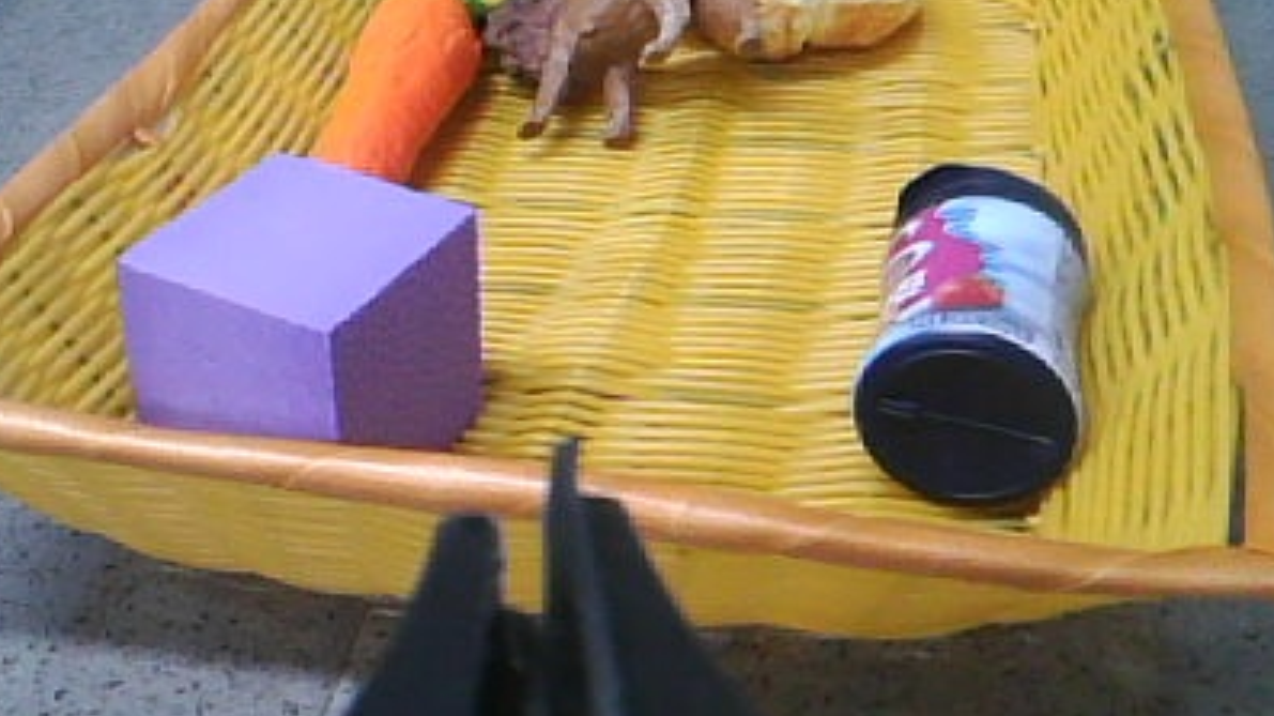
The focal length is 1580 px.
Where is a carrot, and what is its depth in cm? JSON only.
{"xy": [412, 65], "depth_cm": 50.3}
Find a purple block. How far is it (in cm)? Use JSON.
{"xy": [306, 306], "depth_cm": 33.4}
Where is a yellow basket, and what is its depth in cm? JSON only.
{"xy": [685, 284], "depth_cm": 44.9}
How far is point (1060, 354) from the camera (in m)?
0.342
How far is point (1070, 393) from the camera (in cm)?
33.5
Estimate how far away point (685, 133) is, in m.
0.522
